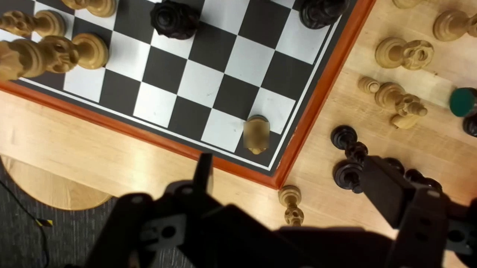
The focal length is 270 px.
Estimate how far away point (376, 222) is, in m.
0.351
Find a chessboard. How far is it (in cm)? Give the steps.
Location: (181, 89)
Opposite edges: (16, 93), (326, 93)
Span in the image = 326 - 16 = 310 px
True span ≈ 34.4 cm
Distance = focal length × true span / span in the image = 270 × 34.4 / 310 = 30.0 cm
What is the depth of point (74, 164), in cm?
35.1
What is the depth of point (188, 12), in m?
0.234
